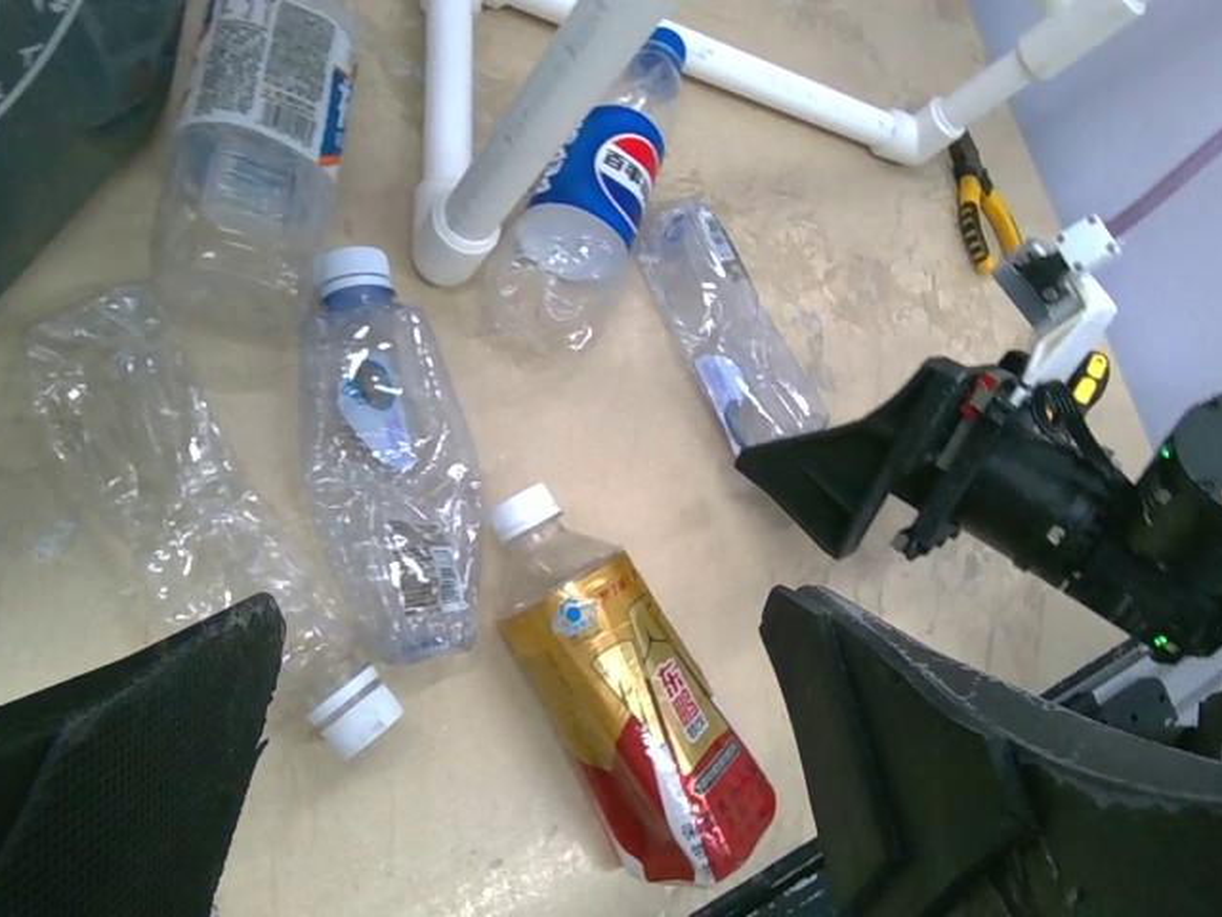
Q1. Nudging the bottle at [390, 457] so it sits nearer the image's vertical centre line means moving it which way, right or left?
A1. Right

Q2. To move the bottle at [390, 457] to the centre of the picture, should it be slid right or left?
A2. Right

